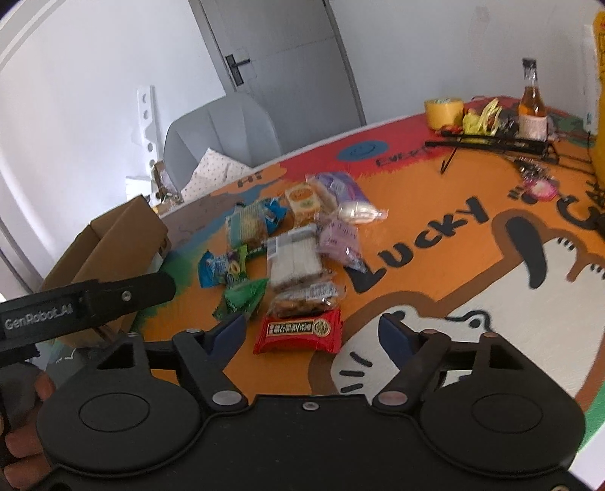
Give the depth of the green pack at pixel (242, 297) relative to the camera. (in centimetres) Digits only.
23.0
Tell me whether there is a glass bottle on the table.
Yes, a glass bottle with an amber look stands near the far right side of the table.
Is the red pack at pixel (299, 331) farther from the camera than the box at pixel (114, 234), or is it the other way around?
box
Based on this photo, what's the distance between the green pack at pixel (242, 297) and the red pack at pixel (299, 331), in centimetres? Digits only.
5.9
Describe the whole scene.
A black gripper reaches over a colorful painted table with an orange background, a cartoon animal and the word "Lucky". A pile of small wrapped packs lies in the middle, with a cardboard box to the left and a bottle and a yellow roll towards the back right. Behind the table are a grey chair, white walls and a grey door.
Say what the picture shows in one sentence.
The picture shows a black gripper in front of a pile of colorful wrapped packs on a brightly painted table.
Pixel (221, 152) vs pixel (309, 112): is the first one nearer the camera? Write 1 for yes and 0 for no.
1
